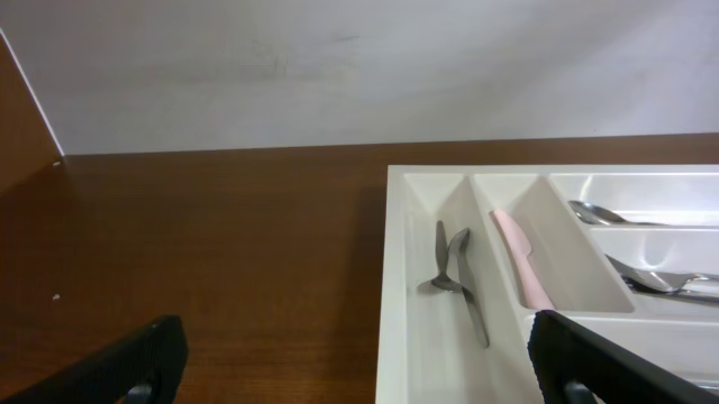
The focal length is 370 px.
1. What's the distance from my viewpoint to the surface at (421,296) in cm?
Approx. 32.5 cm.
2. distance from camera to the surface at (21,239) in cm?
Approx. 43.6 cm.
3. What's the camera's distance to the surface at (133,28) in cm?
Approx. 53.4 cm.
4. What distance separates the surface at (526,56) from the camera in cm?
Approx. 53.3 cm.
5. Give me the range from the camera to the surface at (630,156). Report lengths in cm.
Approx. 53.1 cm.
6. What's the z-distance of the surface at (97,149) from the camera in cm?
Approx. 63.7 cm.
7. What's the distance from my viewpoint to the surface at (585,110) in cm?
Approx. 57.2 cm.
